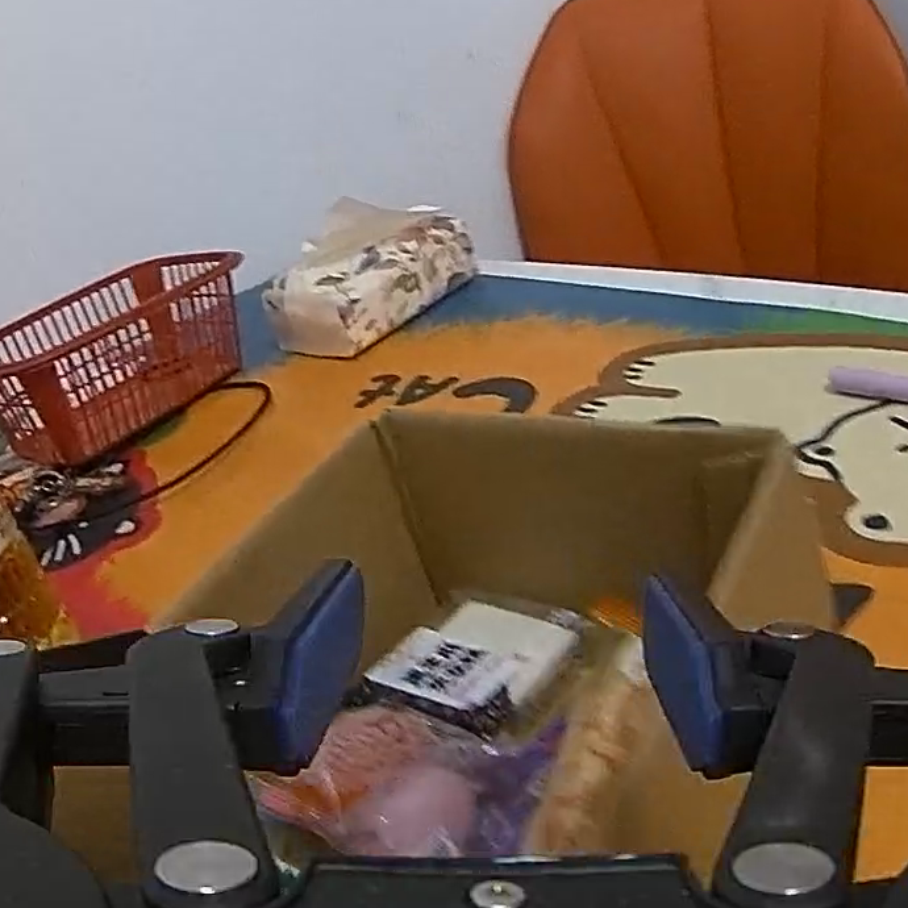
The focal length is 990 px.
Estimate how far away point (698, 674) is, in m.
0.10
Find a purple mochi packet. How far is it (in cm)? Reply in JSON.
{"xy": [432, 798], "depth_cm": 23.4}
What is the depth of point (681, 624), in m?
0.11
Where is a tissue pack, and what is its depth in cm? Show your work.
Pixel: (373, 278)
Edges: (273, 331), (444, 212)
Apparent span = sqrt((444 - 273)**2 + (331 - 212)**2) = 208 px
Real span ~ 15.4 cm
Distance = focal length * real span / apparent span = 990 * 15.4 / 208 = 73.3 cm
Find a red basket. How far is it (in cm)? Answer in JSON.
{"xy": [109, 350], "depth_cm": 61.9}
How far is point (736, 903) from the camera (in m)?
0.05
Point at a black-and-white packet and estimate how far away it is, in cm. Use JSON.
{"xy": [465, 666], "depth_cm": 30.9}
